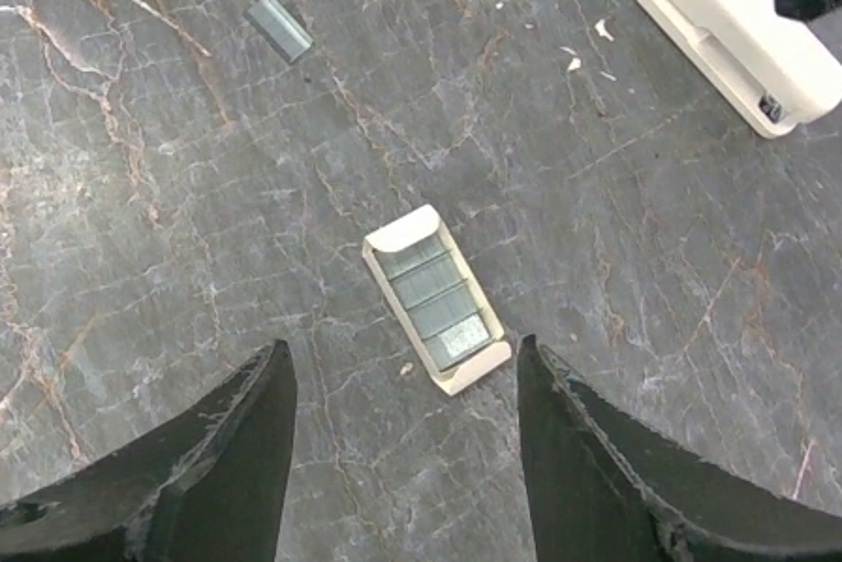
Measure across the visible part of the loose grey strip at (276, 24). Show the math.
Actual size ≈ 2.7 cm
Endpoints: (256, 3), (304, 54)
Size in the image = √((304 - 256)² + (54 - 3)²) = 70 px
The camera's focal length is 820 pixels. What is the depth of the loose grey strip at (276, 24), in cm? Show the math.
Distance = focal length × actual size / size in the image = 820 × 2.7 / 70 = 31.6 cm
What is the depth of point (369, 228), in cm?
31.5
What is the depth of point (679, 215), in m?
0.365
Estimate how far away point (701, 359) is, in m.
0.355
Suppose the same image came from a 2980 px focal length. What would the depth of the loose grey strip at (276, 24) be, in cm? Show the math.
Distance = focal length × actual size / size in the image = 2980 × 2.7 / 70 = 114.9 cm
